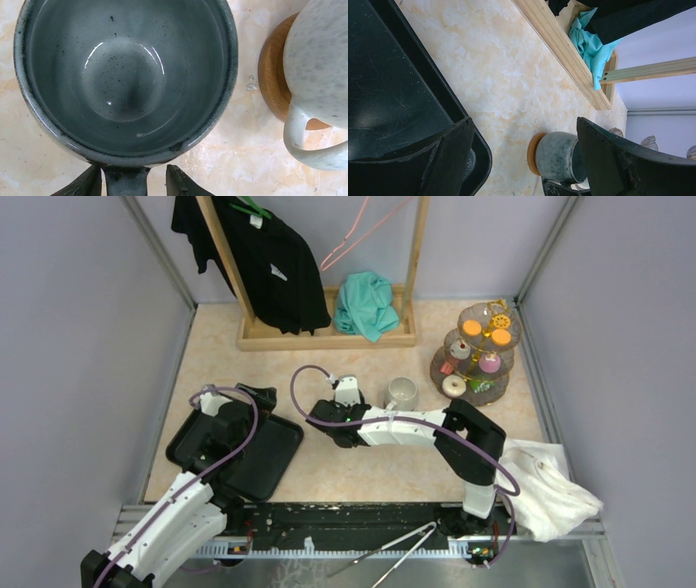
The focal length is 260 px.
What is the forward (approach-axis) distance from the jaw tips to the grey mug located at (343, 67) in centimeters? 2.7 cm
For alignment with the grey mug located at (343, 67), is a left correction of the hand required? no
